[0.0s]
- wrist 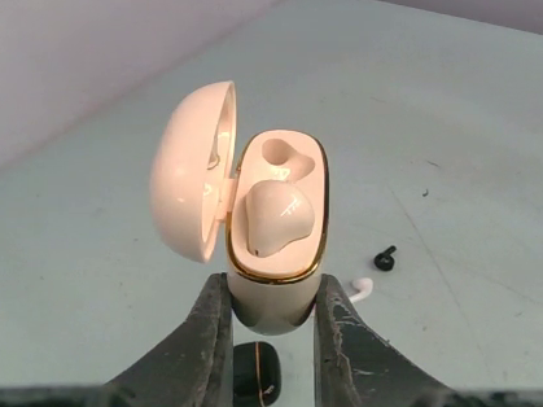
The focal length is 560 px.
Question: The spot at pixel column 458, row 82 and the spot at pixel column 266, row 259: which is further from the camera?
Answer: The spot at pixel column 458, row 82 sits farther back.

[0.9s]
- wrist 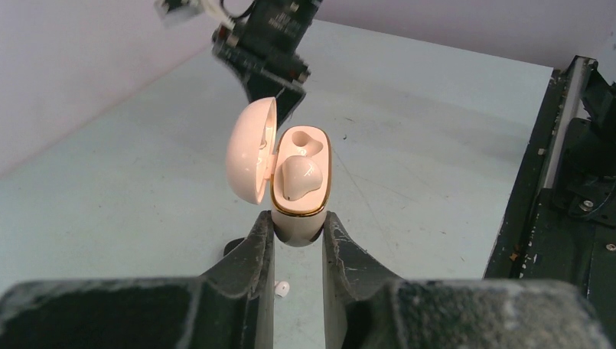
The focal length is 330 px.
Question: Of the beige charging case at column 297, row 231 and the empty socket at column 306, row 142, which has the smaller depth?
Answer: The beige charging case is the nearer one.

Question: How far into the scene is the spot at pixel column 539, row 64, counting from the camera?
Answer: Approximately 68.4cm.

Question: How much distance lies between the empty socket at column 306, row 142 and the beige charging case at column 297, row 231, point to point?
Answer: Roughly 4.2cm.

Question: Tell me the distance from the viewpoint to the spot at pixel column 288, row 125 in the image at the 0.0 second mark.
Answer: Its depth is about 67.8cm.

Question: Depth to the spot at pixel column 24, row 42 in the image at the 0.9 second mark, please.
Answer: Around 51.2cm.

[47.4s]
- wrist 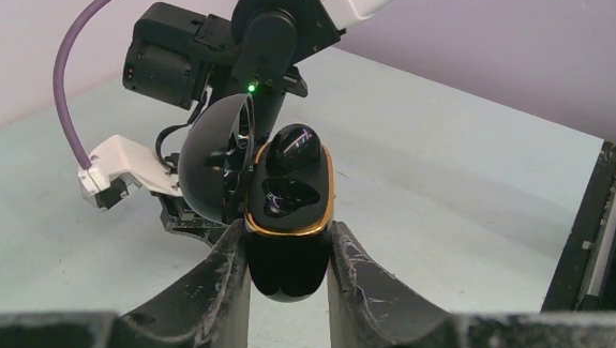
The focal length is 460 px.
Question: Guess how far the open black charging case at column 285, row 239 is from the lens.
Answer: The depth is 10.9cm.

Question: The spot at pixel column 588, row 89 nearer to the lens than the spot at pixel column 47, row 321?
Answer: No

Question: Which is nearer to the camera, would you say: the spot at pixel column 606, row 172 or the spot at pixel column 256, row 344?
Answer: The spot at pixel column 256, row 344 is the nearer one.

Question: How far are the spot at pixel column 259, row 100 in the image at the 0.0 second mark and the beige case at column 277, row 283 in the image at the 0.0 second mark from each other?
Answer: About 63.1cm, straight-line.

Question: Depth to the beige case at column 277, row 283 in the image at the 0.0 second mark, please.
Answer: Estimated at 11.5cm.

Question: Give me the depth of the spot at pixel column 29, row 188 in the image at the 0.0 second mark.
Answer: 66.0cm.

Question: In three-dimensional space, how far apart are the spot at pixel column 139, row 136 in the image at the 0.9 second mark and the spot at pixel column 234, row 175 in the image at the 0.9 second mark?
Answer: Around 55.4cm, point to point.

